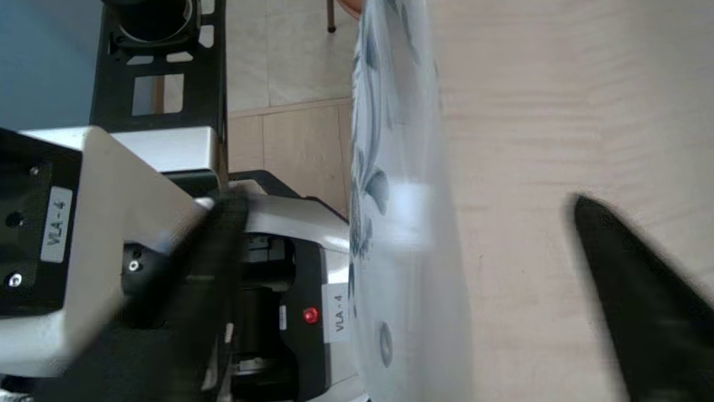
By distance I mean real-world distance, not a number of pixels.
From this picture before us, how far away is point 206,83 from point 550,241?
1.422ft

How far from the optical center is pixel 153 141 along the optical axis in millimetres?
518

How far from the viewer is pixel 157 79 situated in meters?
0.563

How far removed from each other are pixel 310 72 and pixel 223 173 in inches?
32.32

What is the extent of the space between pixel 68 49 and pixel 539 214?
1023 mm

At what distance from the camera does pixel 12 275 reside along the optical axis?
9.05 inches

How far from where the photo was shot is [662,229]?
11.21 inches

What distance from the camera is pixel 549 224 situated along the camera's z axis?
29.1cm

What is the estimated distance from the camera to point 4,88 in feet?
3.424

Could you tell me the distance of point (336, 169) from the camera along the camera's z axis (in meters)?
1.168

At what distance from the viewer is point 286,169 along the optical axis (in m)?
1.185

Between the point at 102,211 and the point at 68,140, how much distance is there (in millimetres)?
44

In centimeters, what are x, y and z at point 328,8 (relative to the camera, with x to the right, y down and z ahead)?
(-8.2, -56.4, 134.6)

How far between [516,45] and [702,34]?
0.144m

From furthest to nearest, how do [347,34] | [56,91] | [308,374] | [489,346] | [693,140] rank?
[347,34], [56,91], [308,374], [693,140], [489,346]

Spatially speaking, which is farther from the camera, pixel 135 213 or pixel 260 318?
pixel 260 318

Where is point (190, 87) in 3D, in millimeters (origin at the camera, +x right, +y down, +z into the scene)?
(-197, -133, 547)

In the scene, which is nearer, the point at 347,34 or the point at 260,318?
the point at 260,318

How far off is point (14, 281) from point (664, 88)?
0.428 meters

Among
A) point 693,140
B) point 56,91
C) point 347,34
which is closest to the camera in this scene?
point 693,140

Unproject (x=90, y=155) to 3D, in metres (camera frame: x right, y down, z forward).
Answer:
(-0.157, -0.027, 0.273)

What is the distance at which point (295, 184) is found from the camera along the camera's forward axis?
1165 millimetres

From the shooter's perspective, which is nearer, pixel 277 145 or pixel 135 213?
pixel 135 213
